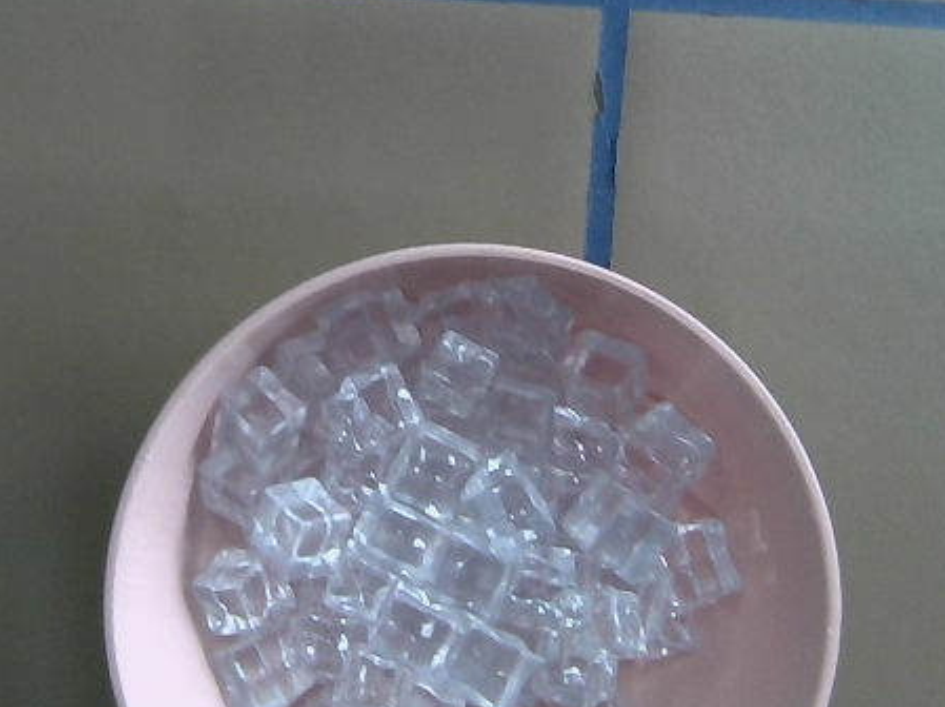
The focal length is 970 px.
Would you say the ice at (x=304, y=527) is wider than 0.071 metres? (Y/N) N
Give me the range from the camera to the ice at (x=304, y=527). around 0.307 metres
